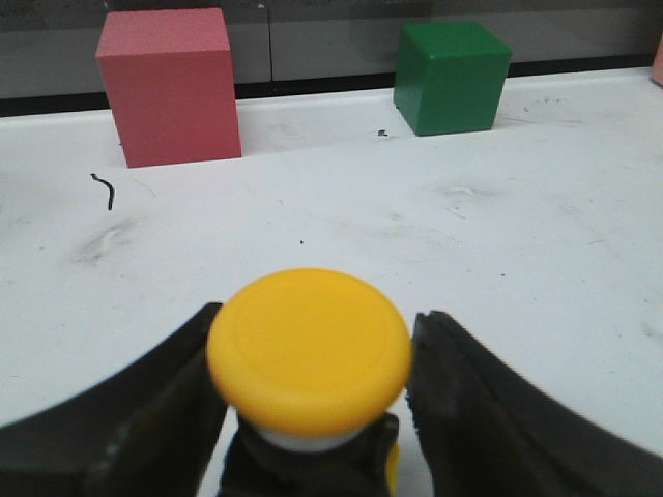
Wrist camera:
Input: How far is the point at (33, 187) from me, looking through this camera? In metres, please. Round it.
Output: 0.25 metres
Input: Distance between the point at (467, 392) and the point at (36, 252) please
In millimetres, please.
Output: 197 millimetres
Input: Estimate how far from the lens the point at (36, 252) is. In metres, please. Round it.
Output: 0.22 metres
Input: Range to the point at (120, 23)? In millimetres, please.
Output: 258 millimetres
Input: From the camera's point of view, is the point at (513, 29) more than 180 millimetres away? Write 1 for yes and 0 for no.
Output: 1
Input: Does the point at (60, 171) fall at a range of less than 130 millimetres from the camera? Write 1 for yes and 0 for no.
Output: 0
